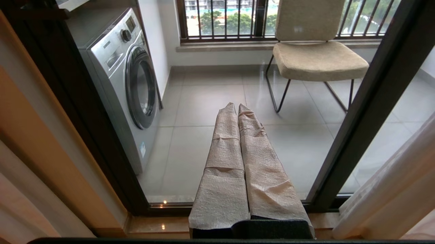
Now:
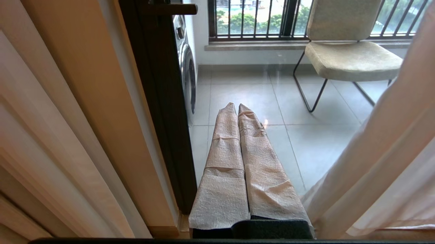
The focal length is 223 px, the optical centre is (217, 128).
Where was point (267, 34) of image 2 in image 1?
[238, 35]
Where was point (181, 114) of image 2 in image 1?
[101, 117]
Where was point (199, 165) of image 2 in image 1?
[159, 167]
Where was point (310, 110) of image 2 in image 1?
[276, 111]
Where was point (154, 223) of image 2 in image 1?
[99, 225]
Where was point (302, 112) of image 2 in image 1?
[270, 113]
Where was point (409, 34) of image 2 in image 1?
[378, 34]
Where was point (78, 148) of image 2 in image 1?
out of view
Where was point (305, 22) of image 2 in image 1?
[274, 23]
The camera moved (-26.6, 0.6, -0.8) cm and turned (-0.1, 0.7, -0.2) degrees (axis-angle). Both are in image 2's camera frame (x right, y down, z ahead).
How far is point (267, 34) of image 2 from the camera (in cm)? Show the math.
Same point in image 1: (238, 35)
Lens distortion: small
Corrected for the turn = (238, 35) rotated by (0.1, -0.7, 0.2) degrees = (236, 35)
Shift in x = 236 - 267 = -31 px
Pixels from centre = 236 - 217 = 19 px
Depth = (focal length * move right - pixels from centre * move ahead) / shift = (223 * (-26.6) - 19 * (-0.8)) / (-31) = (-5931.8 - (-15.2)) / (-31) = -5916.6 / (-31) = 190.9 cm
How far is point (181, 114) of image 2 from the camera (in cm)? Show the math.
Same point in image 1: (101, 117)
Lens distortion: small
Corrected for the turn = (101, 117) rotated by (0.1, -0.7, 0.2) degrees = (98, 116)
Shift in x = 98 - 181 = -83 px
Pixels from centre = 98 - 217 = -119 px
Depth = (focal length * move right - pixels from centre * move ahead) / shift = (223 * (-26.6) - (-119) * (-0.8)) / (-83) = (-5931.8 - 95.2) / (-83) = -6027 / (-83) = 72.6 cm
